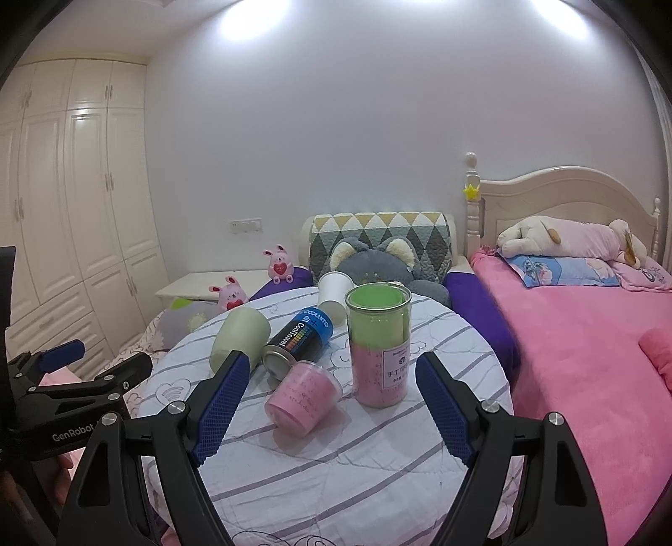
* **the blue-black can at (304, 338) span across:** 6 cm
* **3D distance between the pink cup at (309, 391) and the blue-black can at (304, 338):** 10 cm
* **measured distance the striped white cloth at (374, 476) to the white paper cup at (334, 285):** 34 cm
